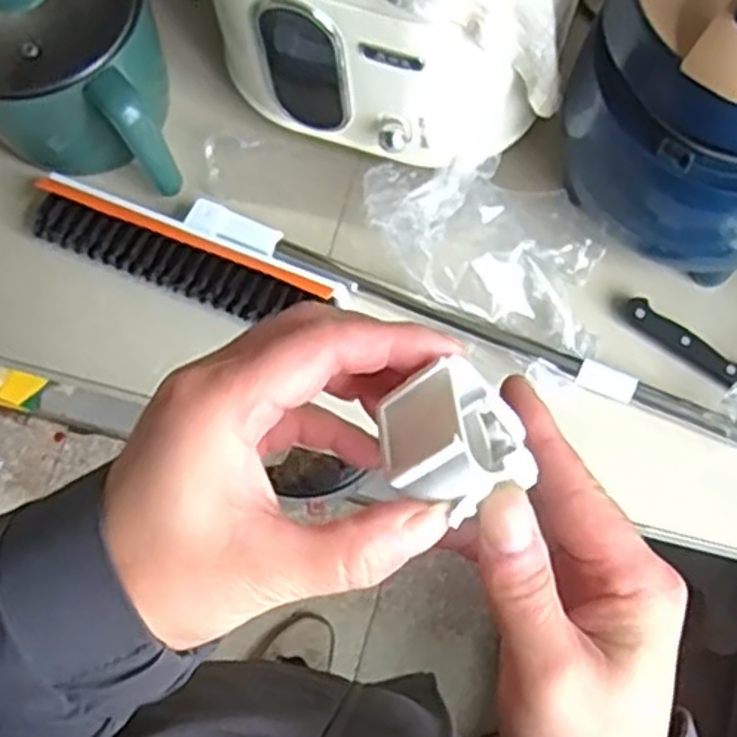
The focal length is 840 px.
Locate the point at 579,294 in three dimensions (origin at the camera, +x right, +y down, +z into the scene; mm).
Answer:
(171, -60, 675)

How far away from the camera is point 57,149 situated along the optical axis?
70.3cm

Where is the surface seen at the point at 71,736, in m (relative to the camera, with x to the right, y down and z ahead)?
(-0.089, 0.110, 0.253)

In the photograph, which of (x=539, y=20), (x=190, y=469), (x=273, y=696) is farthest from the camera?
(x=539, y=20)

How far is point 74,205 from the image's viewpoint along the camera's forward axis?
694 mm

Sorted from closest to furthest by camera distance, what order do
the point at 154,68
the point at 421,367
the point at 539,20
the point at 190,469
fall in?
the point at 190,469 → the point at 421,367 → the point at 539,20 → the point at 154,68

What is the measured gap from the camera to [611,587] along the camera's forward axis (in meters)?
0.26

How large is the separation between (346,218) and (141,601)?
514mm

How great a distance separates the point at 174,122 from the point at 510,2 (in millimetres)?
334

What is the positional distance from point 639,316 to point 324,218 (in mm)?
274

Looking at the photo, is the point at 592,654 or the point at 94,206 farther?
the point at 94,206

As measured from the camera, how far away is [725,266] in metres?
0.64

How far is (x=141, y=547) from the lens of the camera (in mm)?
246

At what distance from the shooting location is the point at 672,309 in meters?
0.67

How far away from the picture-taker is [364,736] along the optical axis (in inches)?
13.91

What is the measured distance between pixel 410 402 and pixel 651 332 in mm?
443

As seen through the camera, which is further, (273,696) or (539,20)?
(539,20)

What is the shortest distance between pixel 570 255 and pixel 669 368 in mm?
120

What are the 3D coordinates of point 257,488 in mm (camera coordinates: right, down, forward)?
(-33, 36, 254)

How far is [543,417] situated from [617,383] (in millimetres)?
376

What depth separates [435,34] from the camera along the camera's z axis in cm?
55.8

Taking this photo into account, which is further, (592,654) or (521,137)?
(521,137)

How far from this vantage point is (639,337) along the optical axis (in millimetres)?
660
